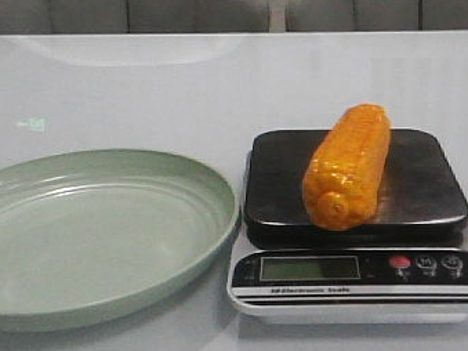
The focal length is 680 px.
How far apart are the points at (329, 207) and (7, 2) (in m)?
0.94
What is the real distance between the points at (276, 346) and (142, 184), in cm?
19.4
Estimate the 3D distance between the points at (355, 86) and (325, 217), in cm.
41.4
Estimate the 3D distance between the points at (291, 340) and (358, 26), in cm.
91.0
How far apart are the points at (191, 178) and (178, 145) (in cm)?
12.2
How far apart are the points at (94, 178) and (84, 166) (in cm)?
1.2
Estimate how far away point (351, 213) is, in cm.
36.3
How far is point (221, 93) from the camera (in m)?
0.74
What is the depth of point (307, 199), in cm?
37.2
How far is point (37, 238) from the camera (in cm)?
44.0
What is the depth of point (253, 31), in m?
1.12
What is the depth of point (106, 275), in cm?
40.1
